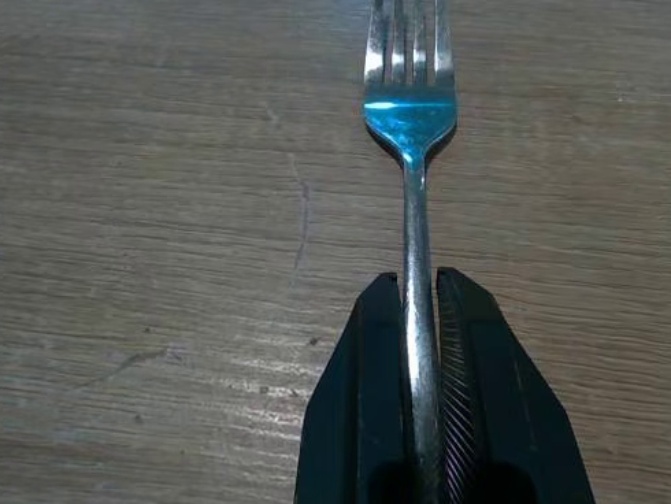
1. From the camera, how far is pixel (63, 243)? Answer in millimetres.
129 mm
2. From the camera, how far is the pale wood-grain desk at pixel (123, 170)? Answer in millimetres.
137 mm
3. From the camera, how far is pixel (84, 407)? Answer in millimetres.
112 mm
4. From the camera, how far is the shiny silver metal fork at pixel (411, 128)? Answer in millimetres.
120 mm
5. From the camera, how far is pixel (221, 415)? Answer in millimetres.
110 mm
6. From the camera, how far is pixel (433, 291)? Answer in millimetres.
108 mm
